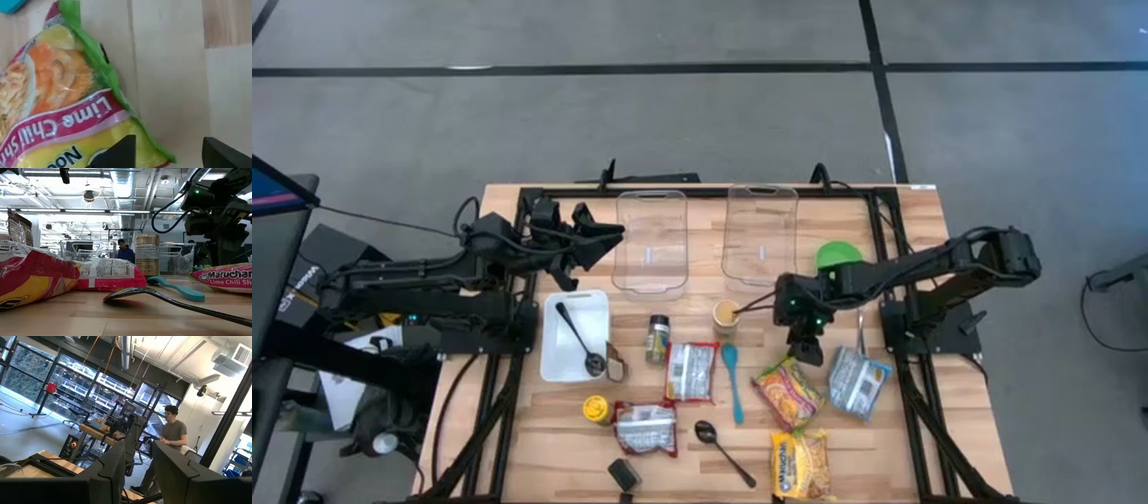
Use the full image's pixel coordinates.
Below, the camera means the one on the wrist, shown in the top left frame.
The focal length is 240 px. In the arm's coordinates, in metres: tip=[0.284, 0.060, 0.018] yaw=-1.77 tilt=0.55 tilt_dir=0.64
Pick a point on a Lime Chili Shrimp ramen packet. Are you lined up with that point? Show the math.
Lime Chili Shrimp ramen packet: at (40, 131)
Where the gripper would land: (188, 136)
Gap right in the image ~ -0.073 m
Gap up in the image ~ 0.004 m
Image right, in the arm's axes = (cos(yaw), sin(yaw)) = (cos(-1.77), sin(-1.77)) = (-0.198, -0.980)
Image up, in the arm's axes = (-sin(yaw), cos(yaw)) = (0.980, -0.198)
Move = gap right * image right + gap up * image up = -0.073 * (-0.198, -0.980) + 0.004 * (0.980, -0.198) = (0.018, 0.071) m
Goal = tip + move = (0.284, 0.060) + (0.018, 0.071) = (0.302, 0.131) m
Distance to move = sqrt(0.018**2 + 0.071**2) = 0.073 m
Lined up (within 0.02 m)? 0.073 >= 0.02, so no
